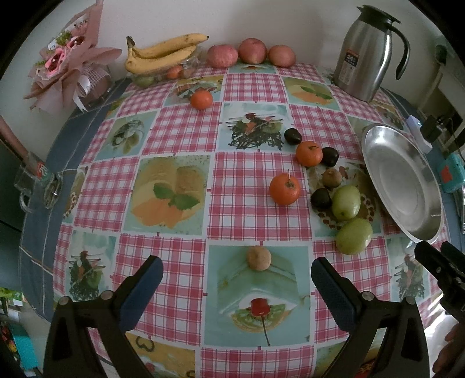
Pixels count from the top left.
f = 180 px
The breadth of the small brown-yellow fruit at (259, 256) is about 1.0 inches.
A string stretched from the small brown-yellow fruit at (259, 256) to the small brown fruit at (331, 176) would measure 5.2 inches.
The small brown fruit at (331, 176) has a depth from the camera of 7.8 inches.
